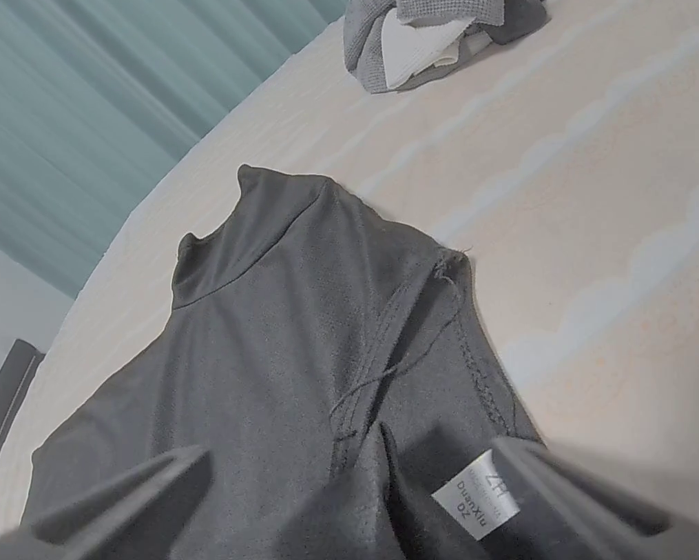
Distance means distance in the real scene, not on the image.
The distance from the point at <295, 370> to the point at <31, 123> is 78.2 inches.
The distance separating the point at <385, 22> and the point at <226, 177> is roughly 13.3 inches.
The estimated depth of the point at <226, 177> from the camera is 20.5 inches.
Taking the point at <352, 116> as the reference, the point at <31, 123> is farther away by 36.0 inches.
Seen from the camera, the point at <301, 228> lies at a depth of 9.0 inches.
The point at <295, 370> is at a depth of 6.5 inches.
In the depth comparison of the point at <385, 22> and the point at <47, 221>, the closer one is the point at <385, 22>.
